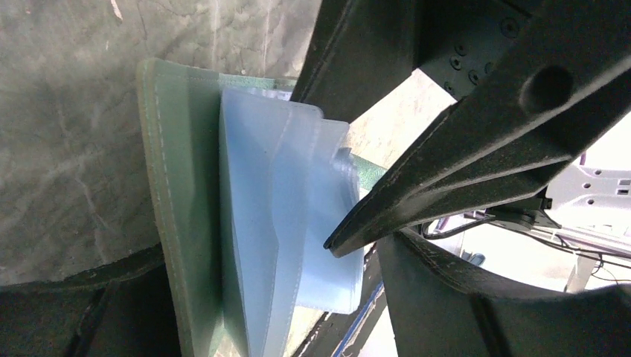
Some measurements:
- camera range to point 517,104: 0.067m
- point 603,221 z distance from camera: 0.345m
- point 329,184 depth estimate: 0.106m
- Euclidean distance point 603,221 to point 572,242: 0.443m
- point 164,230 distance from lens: 0.075m
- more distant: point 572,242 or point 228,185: Point 572,242
